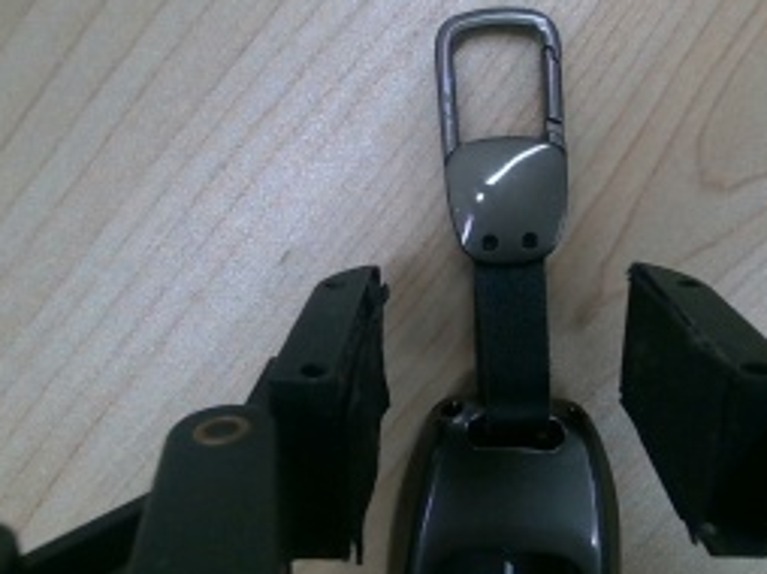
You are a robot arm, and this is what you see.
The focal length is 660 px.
Prompt: How long is the grey metal carabiner clip seen at column 505, row 170 at its longest point, in millimetres? No need to be exact. Use a full sentence.
Response: Physically, the grey metal carabiner clip seen at column 505, row 170 is about 43mm in length.

Prompt: The grey metal carabiner clip seen at column 505, row 170 — how wide is it in reality, in millimetres? No need to be exact. Use a full sentence.
Response: Side to side, the width of the grey metal carabiner clip seen at column 505, row 170 is about 21mm.

Prompt: How far is the grey metal carabiner clip seen at column 505, row 170 from me, looking through this camera, in millimetres? No need to be exact. Use a full sentence.
Response: The image puts the grey metal carabiner clip seen at column 505, row 170 at a depth of 110mm.

